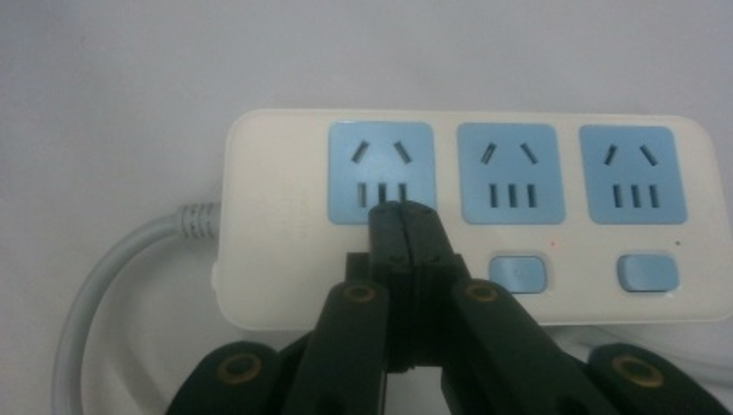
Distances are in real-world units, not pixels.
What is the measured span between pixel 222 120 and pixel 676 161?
0.17m

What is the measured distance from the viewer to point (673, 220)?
0.12 meters

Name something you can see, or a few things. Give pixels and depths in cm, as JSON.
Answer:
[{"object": "glossy white rounded power strip", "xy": [467, 215], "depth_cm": 11.9}]

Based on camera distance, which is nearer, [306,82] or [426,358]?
[426,358]

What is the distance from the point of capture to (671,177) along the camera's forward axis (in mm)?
126

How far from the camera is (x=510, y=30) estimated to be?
0.17 meters

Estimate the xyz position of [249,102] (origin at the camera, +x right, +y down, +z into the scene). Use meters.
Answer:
(-0.048, -0.043, 0.155)

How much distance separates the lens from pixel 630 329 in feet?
0.47

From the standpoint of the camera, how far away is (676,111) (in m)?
0.17

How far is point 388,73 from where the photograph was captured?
0.16 m

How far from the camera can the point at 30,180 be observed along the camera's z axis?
0.472 feet

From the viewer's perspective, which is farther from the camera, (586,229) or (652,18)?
(652,18)

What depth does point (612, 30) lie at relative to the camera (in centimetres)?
17.1

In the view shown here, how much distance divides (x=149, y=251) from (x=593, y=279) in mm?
155

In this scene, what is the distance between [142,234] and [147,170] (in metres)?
0.03

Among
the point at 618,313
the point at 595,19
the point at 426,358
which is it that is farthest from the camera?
the point at 595,19

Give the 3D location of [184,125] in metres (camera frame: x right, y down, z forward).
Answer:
(-0.074, -0.033, 0.151)

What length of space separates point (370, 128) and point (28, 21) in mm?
155
